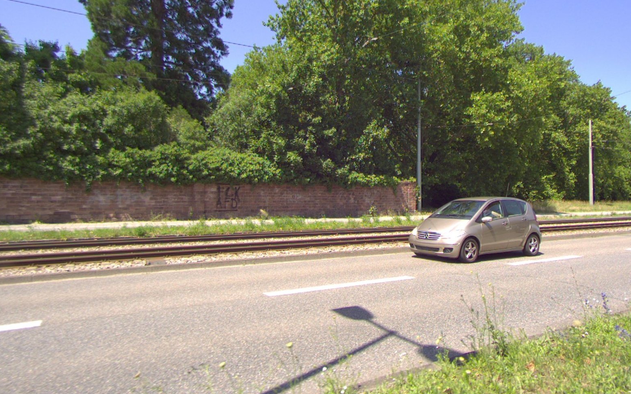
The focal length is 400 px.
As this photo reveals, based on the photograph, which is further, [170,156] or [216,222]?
[170,156]

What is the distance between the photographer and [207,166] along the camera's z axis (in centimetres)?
2137

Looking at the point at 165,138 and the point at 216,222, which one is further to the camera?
the point at 165,138

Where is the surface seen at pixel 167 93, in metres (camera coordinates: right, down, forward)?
(-9.52, -6.40, 25.93)

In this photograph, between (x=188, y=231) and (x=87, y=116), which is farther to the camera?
(x=87, y=116)

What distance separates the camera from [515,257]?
942cm

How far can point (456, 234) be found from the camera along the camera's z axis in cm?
1015

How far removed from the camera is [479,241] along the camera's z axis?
9783 mm

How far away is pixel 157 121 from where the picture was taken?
21.1m

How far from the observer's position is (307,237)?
38.1ft

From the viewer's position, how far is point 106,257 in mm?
8801

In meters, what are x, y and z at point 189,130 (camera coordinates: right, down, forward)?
(-6.84, -3.51, 21.97)

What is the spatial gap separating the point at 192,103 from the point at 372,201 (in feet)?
47.6

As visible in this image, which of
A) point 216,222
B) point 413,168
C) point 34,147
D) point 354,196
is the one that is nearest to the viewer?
point 216,222

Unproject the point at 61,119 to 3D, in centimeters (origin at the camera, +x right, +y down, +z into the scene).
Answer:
(-1138, -335, 1835)

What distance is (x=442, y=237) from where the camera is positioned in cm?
1064

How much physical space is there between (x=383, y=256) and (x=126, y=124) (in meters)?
15.7

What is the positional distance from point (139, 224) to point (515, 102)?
27.0 m

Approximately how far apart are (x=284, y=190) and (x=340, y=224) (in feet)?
23.9

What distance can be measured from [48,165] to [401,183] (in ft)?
67.1

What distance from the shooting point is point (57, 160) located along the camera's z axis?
60.9 feet

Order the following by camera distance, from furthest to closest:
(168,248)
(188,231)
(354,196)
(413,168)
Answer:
(413,168) > (354,196) > (188,231) > (168,248)

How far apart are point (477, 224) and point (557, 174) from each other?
50.7m
